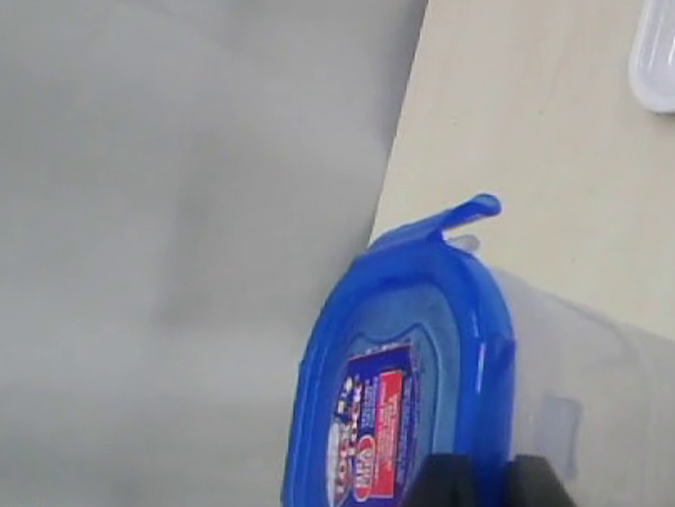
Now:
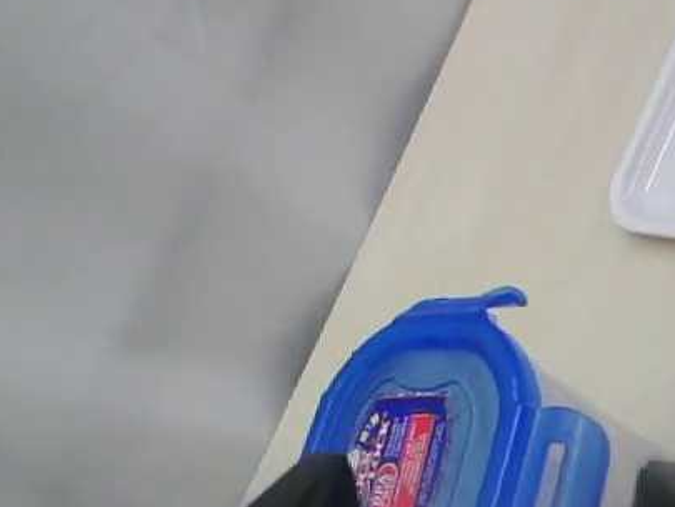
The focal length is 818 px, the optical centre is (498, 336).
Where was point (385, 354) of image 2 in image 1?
[349, 304]
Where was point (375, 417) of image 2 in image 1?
[349, 383]
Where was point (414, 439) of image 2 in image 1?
[385, 403]
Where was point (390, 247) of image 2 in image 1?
[413, 178]
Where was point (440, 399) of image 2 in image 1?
[405, 349]
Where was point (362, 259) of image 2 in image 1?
[387, 196]
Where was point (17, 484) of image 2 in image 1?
[79, 480]
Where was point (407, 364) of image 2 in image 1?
[373, 313]
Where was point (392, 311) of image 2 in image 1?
hidden
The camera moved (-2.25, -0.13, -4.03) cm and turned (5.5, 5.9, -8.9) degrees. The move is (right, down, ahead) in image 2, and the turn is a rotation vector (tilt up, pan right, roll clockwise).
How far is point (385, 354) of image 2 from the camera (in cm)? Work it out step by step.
Match in image 1: (349, 304)
Lens distortion: small
With the camera's turn undone = (349, 304) rotated by (-5.5, -5.9, 8.9) degrees = (261, 353)
Shift in x = 261 − 385 = -124 px
Pixels from centre = 261 − 498 = -237 px
Depth = (focal length × move right − pixels from centre × move ahead) ÷ shift = (818 × (-2.25) − (-237) × (-4.03)) ÷ (-124) = (-1840.5 − 955.11) ÷ (-124) = -2795.61 ÷ (-124) = 22.5 cm
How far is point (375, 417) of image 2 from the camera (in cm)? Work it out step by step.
Match in image 1: (349, 383)
Lens distortion: small
With the camera's turn undone = (349, 383) rotated by (-5.5, -5.9, 8.9) degrees = (247, 433)
Shift in x = 247 − 375 = -128 px
Pixels from centre = 247 − 498 = -251 px
Depth = (focal length × move right − pixels from centre × move ahead) ÷ shift = (818 × (-2.25) − (-251) × (-4.03)) ÷ (-128) = (-1840.5 − 1011.53) ÷ (-128) = -2852.03 ÷ (-128) = 22.3 cm
